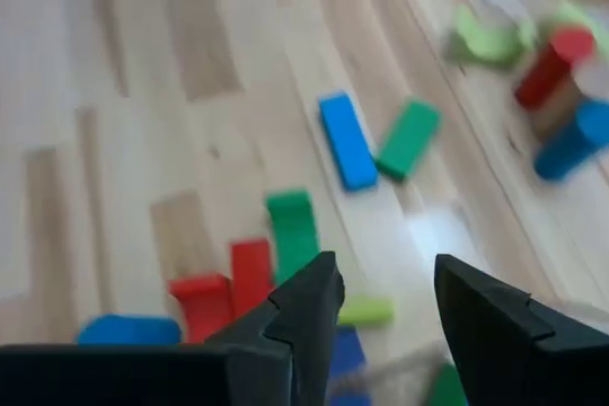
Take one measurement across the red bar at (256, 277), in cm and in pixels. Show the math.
Actual span ~ 2.6 cm
Opposite edges: (233, 279), (272, 276)
Span in the image = sqrt((272 - 233)**2 + (279 - 276)**2) = 39 px
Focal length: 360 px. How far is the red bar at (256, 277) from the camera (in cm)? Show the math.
Distance = focal length * actual span / span in the image = 360 * 2.6 / 39 = 24.0 cm
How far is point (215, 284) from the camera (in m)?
0.22
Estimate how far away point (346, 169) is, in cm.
26.2
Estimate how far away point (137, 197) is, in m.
0.27
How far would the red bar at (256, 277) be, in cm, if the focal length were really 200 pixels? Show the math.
Distance = focal length * actual span / span in the image = 200 * 2.6 / 39 = 13.3 cm
